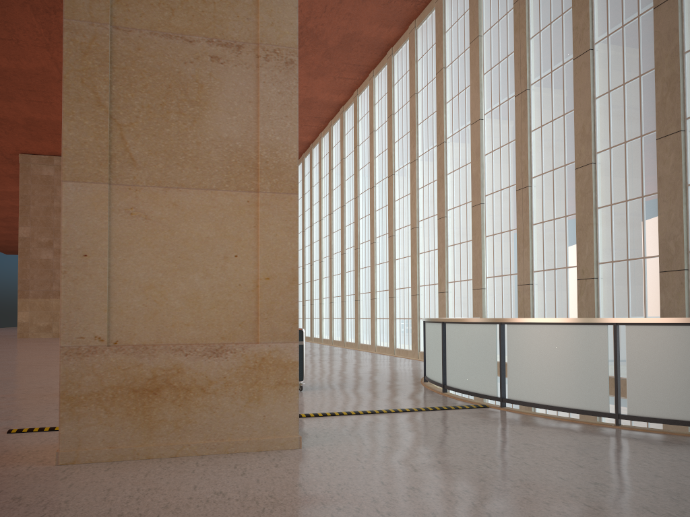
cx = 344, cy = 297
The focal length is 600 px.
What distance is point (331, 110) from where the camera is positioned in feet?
147

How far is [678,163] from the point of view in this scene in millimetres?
15029

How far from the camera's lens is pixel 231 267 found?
8.05m

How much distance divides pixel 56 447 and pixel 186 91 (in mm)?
5228

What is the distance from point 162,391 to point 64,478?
152 cm

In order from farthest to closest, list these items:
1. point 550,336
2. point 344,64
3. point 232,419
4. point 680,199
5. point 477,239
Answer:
point 344,64 → point 477,239 → point 680,199 → point 550,336 → point 232,419

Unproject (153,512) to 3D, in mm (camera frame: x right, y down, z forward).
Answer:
(-1775, 1993, 5522)

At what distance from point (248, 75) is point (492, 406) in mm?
7596

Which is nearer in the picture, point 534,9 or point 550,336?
point 550,336

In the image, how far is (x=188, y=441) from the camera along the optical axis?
25.5 feet

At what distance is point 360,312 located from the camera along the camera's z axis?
40035 millimetres

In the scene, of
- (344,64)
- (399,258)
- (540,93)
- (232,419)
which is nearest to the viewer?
(232,419)

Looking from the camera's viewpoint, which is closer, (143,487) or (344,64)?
(143,487)

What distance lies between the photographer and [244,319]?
8075 millimetres

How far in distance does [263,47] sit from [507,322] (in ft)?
21.9

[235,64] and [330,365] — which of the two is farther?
[330,365]

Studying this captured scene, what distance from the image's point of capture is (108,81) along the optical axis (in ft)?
25.1

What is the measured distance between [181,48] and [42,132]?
4893cm

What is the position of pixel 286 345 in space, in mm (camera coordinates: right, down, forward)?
(-802, 653, 8201)

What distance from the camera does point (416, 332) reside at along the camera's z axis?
3078 centimetres

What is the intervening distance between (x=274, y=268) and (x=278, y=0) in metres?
3.75

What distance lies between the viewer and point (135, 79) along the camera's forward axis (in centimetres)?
777

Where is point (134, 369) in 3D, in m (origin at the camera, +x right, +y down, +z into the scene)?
(-2.69, 0.93, 7.63)
